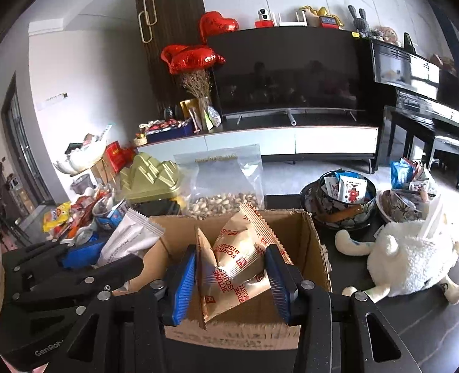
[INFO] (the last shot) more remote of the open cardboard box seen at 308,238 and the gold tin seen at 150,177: The gold tin.
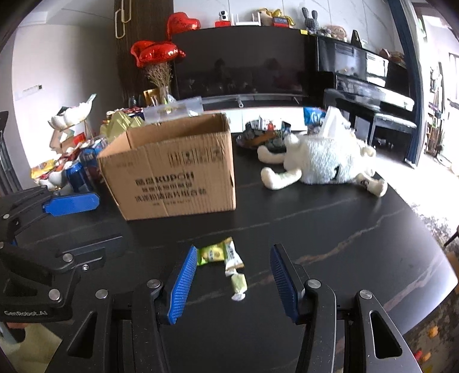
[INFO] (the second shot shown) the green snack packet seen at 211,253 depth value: 10.0 inches.
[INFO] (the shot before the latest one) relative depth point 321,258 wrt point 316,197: -10.1 inches.
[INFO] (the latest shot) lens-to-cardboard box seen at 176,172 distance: 11.3 inches.
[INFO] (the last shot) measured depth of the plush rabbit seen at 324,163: 14.1 inches.
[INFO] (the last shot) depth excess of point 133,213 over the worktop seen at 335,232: 2.1 inches.
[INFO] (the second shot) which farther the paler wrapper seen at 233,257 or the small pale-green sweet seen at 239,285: The paler wrapper.
